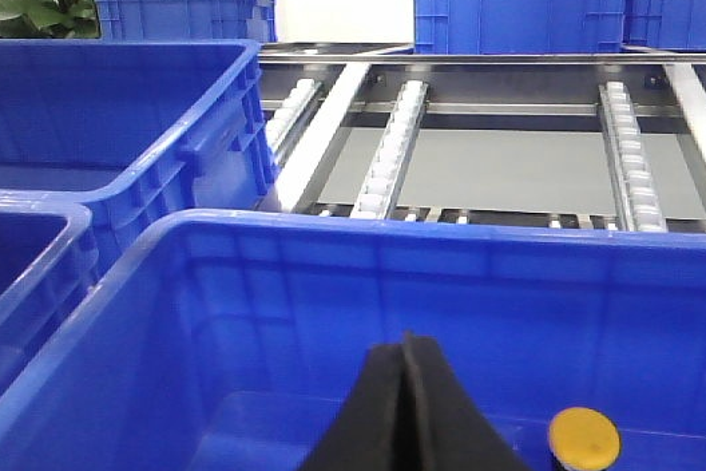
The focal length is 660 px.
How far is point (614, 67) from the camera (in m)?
1.014
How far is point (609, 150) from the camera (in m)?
0.855
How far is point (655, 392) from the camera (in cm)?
43.7
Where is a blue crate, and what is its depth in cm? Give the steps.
Position in the image: (535, 11)
Endpoints: (415, 15), (624, 11)
Size in pixels = sqrt((624 - 415)**2 + (15 - 11)**2) = 209 px
Actual size ~ 42.7 cm
Depth = focal length * actual size / size in pixels = 660 * 42.7 / 209 = 134.8 cm
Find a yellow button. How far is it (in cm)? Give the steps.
Position in the image: (583, 436)
Endpoints: (548, 440), (619, 440)
Size in pixels = 619 - 548 = 71 px
Actual size ~ 3.8 cm
Depth = focal length * actual size / size in pixels = 660 * 3.8 / 71 = 35.3 cm
